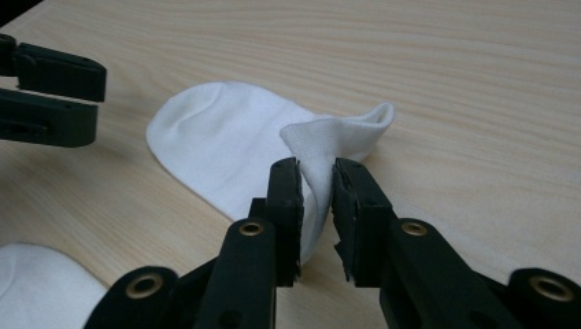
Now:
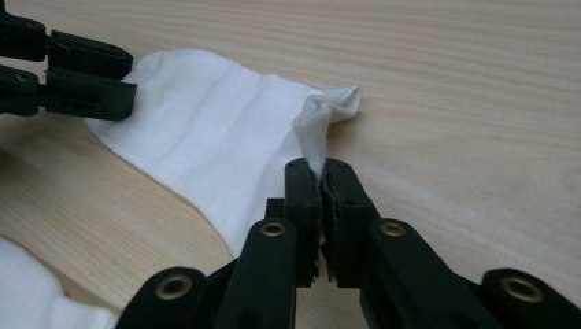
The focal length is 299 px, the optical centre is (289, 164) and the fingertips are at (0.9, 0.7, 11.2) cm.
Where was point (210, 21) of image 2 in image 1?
[253, 58]
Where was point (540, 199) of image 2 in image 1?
[573, 251]
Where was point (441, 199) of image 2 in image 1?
[478, 244]
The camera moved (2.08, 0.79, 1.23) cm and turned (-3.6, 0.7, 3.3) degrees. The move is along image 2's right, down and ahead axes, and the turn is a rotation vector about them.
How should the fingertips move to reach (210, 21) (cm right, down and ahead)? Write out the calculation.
Match in image 1: (253, 58)
Lens distortion: small
Corrected for the turn = (253, 58) rotated by (3.6, -0.7, -3.3) degrees = (242, 39)
Shift in x = 242 - 210 = 32 px
Pixels from centre = 242 - 289 = -47 px
Depth = (focal length · move right - pixels from centre · move ahead) / shift = (299 · 2.08 - (-47) · 1.23) / 32 = (621.92 - (-57.81)) / 32 = 679.73 / 32 = 21.2 cm
Right of the camera = (x - centre x) · depth / focal length = (210 - 289) · 21.2 / 299 = -5.6 cm
Down from the camera = (y - centre y) · depth / focal length = (21 - 164) · 21.2 / 299 = -10.1 cm
Offset = (right, down, depth) - fingertips = (-5.6, -10.1, 21.2) - (0.9, 0.7, 11.2) = (-6.5, -10.8, 10.0) cm
Would closing now pinch that exact spot? no
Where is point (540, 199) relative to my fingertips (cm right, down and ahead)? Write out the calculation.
Match in image 1: (573, 251)
Lens distortion: small
Corrected for the turn = (573, 251) rotated by (3.6, -0.7, -3.3) degrees = (566, 214)
Shift in x = 566 - 540 = 26 px
Pixels from centre = 566 - 289 = 277 px
Depth = (focal length · move right - pixels from centre · move ahead) / shift = (299 · 2.08 - 277 · 1.23) / 26 = (621.92 - 340.71) / 26 = 281.21 / 26 = 10.8 cm
Right of the camera = (x - centre x) · depth / focal length = (540 - 289) · 10.8 / 299 = 9.1 cm
Down from the camera = (y - centre y) · depth / focal length = (199 - 164) · 10.8 / 299 = 1.3 cm
Offset = (right, down, depth) - fingertips = (9.1, 1.3, 10.8) - (0.9, 0.7, 11.2) = (8.2, 0.6, -0.4) cm
Would closing now pinch that exact spot? no
